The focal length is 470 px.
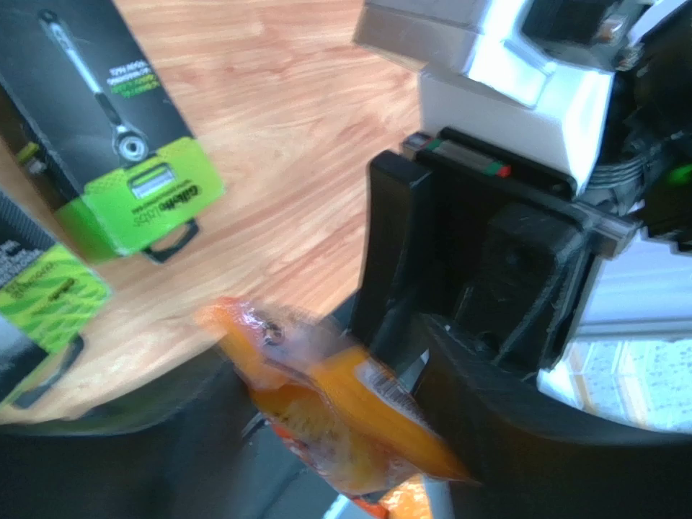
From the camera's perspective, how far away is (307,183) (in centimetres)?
50.0

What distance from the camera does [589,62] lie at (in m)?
0.118

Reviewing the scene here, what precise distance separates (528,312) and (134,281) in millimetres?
303

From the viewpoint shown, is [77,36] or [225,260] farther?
[225,260]

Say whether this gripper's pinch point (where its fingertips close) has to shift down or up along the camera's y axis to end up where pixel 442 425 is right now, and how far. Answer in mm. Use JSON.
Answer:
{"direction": "down", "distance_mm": 20}

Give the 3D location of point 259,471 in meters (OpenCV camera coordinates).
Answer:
(-0.076, 0.184, 0.403)

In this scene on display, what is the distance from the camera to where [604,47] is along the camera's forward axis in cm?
11.5

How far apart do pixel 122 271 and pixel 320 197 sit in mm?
230

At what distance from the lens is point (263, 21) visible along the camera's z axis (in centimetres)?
48.7

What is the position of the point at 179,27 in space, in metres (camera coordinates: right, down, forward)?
(-0.147, -0.205, 0.411)

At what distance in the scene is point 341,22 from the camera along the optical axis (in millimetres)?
583

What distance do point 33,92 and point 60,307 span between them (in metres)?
0.127

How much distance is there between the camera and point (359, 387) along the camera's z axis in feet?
0.349

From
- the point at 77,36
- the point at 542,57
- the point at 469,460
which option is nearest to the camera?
the point at 469,460

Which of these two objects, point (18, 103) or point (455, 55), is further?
point (18, 103)

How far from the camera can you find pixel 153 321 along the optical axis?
357 mm

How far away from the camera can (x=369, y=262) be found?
0.173m

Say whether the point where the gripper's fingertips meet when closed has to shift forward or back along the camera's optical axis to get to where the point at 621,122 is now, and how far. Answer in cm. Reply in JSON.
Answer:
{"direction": "forward", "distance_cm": 2.6}

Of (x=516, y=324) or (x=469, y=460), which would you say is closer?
(x=469, y=460)

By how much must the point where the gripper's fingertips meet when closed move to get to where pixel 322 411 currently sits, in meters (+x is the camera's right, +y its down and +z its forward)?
(-0.004, 0.014, -0.043)

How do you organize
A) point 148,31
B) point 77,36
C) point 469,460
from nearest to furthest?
point 469,460 → point 77,36 → point 148,31

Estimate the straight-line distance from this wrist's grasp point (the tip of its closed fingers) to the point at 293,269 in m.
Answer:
0.324

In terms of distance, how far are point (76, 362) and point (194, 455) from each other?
11.05 inches

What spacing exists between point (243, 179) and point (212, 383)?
0.366 metres

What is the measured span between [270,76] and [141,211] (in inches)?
9.46

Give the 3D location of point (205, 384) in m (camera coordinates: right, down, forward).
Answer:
(-0.027, 0.024, 0.090)

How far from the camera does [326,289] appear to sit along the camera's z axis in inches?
19.69
